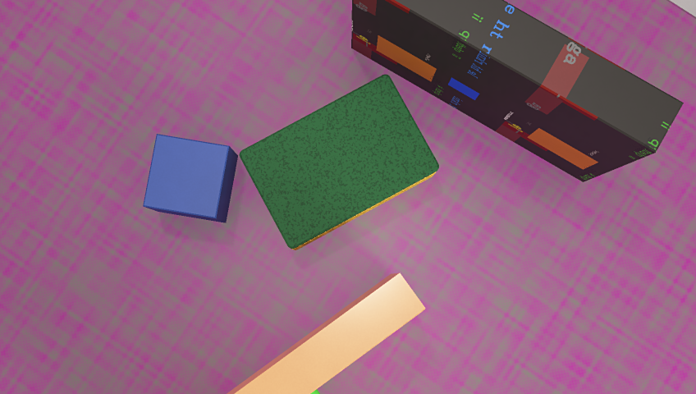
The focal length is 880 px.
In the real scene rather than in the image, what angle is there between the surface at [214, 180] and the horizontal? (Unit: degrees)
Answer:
around 0°
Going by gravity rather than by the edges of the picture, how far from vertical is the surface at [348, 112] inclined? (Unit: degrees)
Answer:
around 90°
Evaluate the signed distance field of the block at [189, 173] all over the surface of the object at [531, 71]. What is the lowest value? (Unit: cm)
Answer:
around 9.0 cm
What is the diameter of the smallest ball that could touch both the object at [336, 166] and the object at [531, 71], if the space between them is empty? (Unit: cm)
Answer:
around 0.9 cm
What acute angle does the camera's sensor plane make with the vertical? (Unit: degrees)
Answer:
around 85°
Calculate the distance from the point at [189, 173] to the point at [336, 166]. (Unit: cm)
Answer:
around 7.8 cm
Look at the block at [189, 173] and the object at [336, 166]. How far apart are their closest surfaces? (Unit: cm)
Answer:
around 0.5 cm
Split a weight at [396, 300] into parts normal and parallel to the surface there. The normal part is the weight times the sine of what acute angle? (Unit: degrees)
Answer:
around 90°
